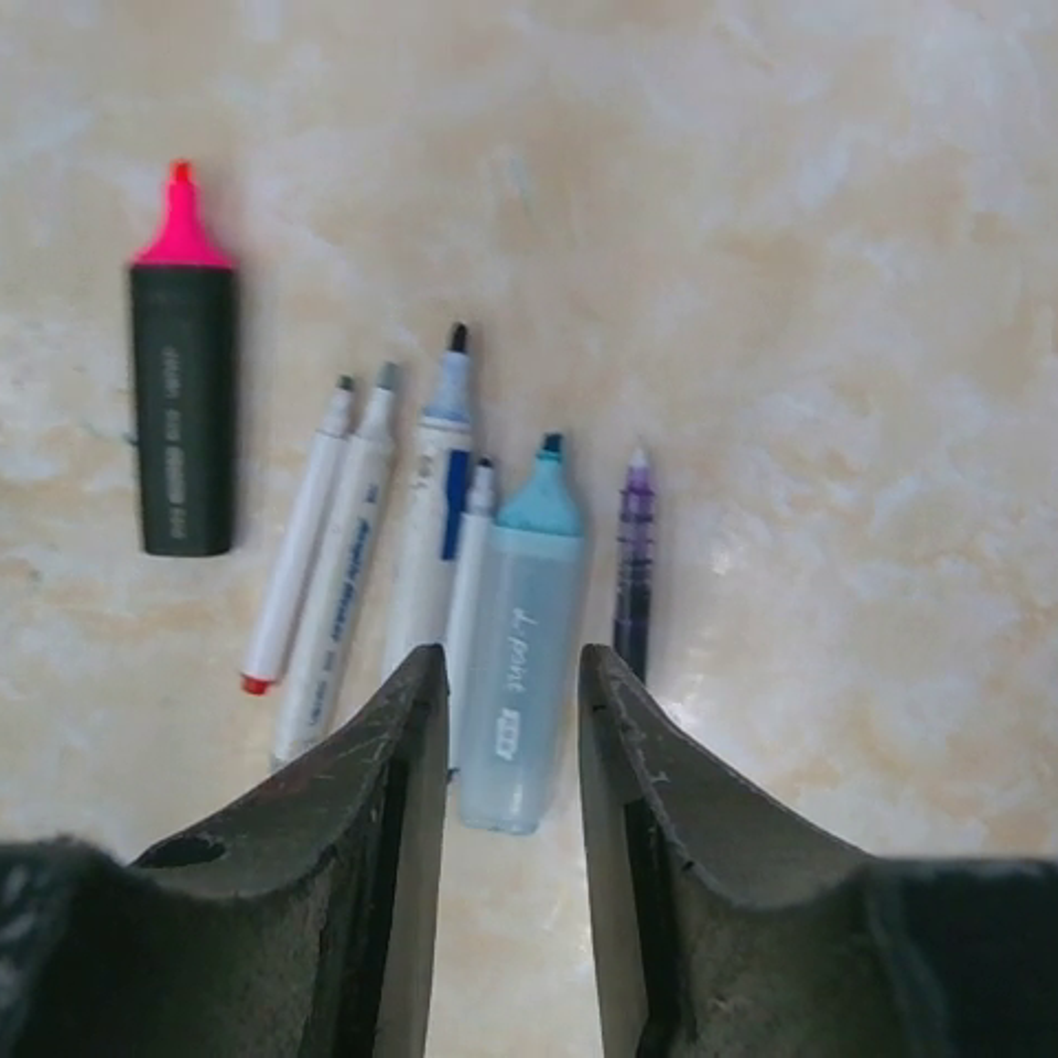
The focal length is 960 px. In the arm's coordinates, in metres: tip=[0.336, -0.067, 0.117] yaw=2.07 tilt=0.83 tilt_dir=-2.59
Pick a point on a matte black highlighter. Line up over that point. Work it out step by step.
Matte black highlighter: pixel (186, 358)
Spot straight below the gripper: (541, 604)
Error right in the image ≈ -0.088 m
Error up in the image ≈ 0.062 m
Image right, in the arm's axes = (cos(yaw), sin(yaw)) = (cos(2.07), sin(2.07)) = (-0.479, 0.878)
Image up, in the arm's axes = (-sin(yaw), cos(yaw)) = (-0.878, -0.479)
Move = error right * image right + error up * image up = -0.088 * (-0.479, 0.878) + 0.062 * (-0.878, -0.479) = (-0.012, -0.107) m
Target = tip + move = (0.336, -0.067) + (-0.012, -0.107) = (0.324, -0.174) m
Distance to move = sqrt((-0.012)^2 + (-0.107)^2) = 0.108 m
Lined up before moving (within 0.02 m)? 0.108 >= 0.02, so no
